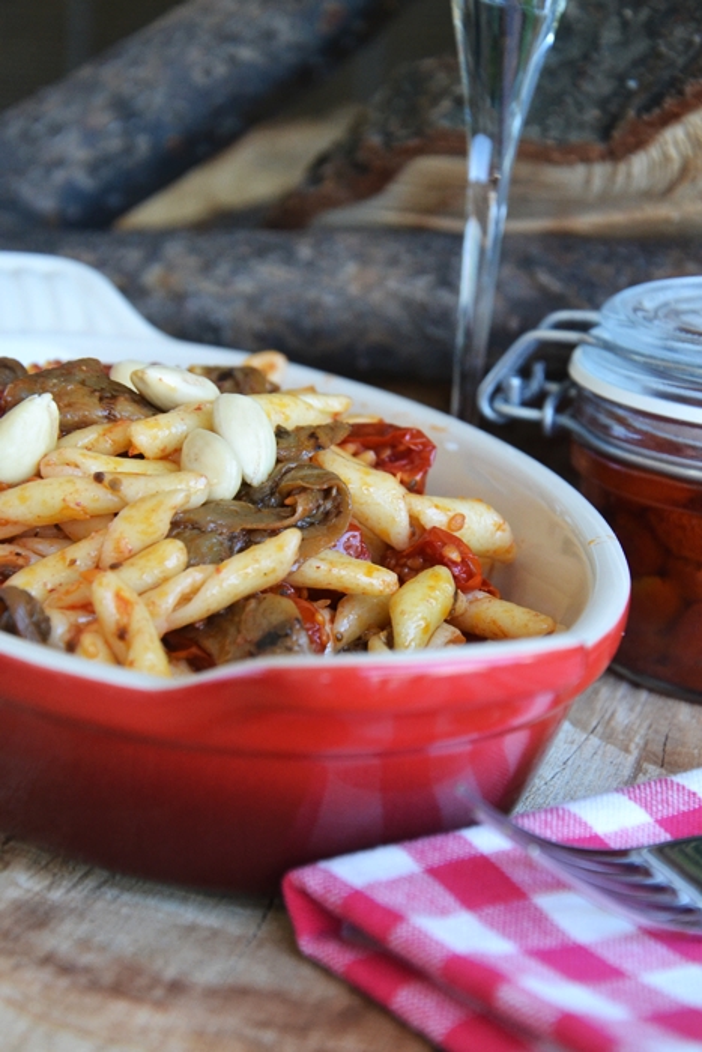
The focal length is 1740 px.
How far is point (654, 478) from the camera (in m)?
0.453
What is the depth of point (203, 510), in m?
0.391
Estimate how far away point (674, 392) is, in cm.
44.7
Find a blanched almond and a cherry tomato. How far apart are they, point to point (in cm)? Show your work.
Blanched almond: pixel (247, 435), depth ≈ 40.4 cm
Cherry tomato: pixel (441, 556), depth ≈ 41.6 cm
Gap across the image ≈ 5.4 cm
Depth gap = 41.6 - 40.4 = 1.2 cm
Straight-line distance = √(gap across the image² + depth gap²) = √(5.4² + 1.2²) = 5.5 cm
